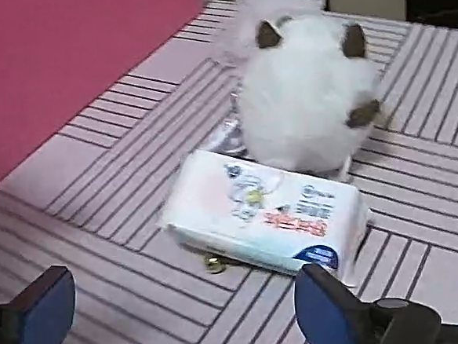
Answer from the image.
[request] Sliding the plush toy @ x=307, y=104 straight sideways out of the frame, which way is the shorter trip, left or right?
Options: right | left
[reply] right
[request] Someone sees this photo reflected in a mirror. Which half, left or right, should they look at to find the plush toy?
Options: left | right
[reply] left
